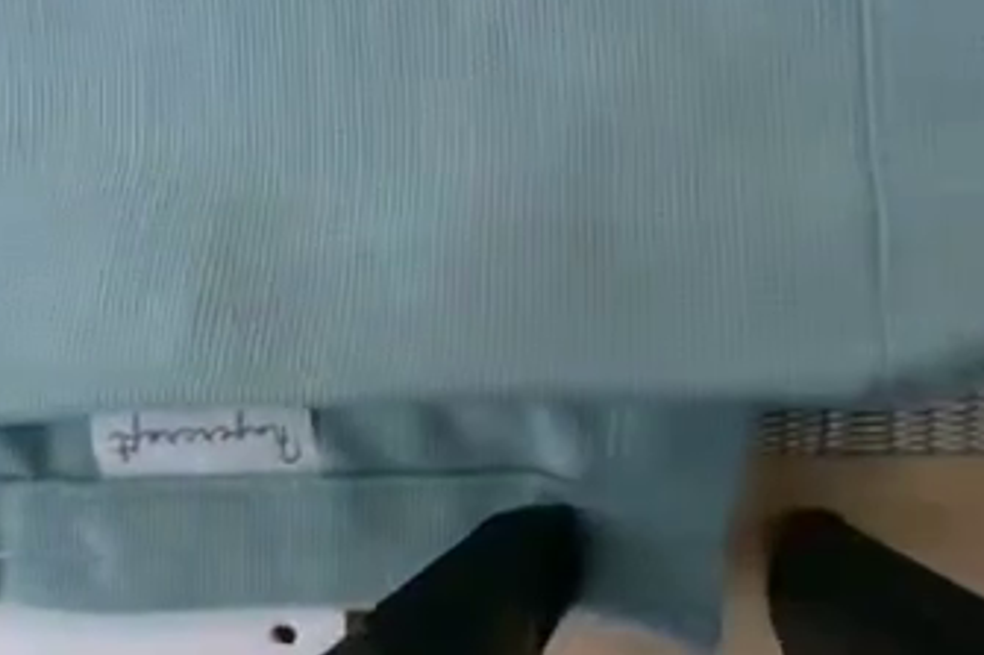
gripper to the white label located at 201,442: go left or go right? left
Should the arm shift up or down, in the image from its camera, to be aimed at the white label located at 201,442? up
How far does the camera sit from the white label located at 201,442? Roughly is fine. 4 in
